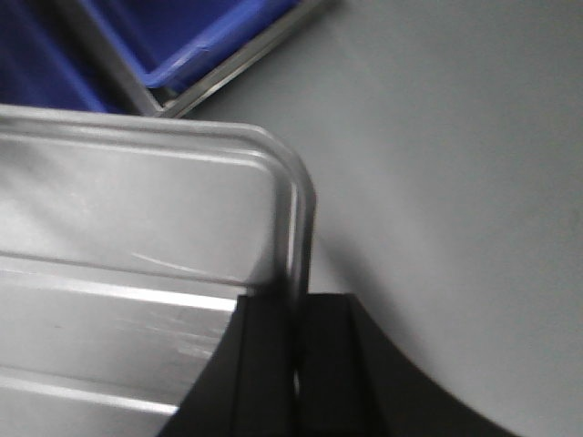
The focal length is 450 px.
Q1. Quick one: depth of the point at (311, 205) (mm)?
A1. ~118 millimeters

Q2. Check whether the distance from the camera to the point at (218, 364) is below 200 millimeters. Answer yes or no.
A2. Yes

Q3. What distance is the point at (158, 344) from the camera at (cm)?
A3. ~14.8 centimeters

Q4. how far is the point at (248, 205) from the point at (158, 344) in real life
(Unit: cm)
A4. ~6.0 centimeters

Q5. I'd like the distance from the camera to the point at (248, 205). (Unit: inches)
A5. ~4.9 inches

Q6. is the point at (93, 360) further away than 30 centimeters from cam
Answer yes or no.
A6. No

